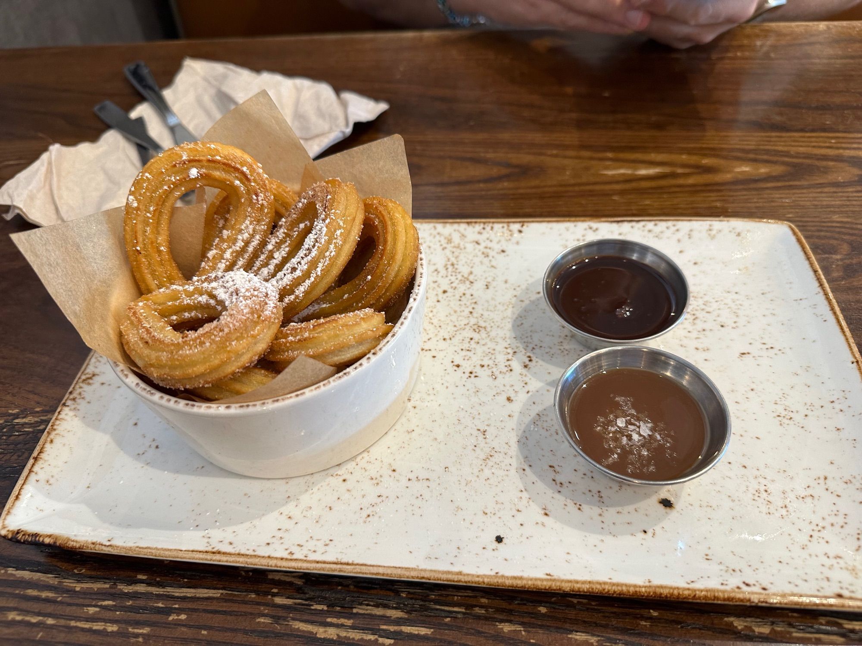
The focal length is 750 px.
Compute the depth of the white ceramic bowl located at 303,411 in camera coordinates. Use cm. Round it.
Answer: 27 cm
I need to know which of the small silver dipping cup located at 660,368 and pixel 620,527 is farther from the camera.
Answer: the small silver dipping cup located at 660,368
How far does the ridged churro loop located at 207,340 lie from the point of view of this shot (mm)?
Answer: 265 mm
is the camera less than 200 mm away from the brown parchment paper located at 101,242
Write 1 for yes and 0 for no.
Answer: 0
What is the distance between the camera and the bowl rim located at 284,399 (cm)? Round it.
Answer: 27 cm
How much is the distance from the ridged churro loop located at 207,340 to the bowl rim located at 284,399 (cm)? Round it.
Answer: 3 cm
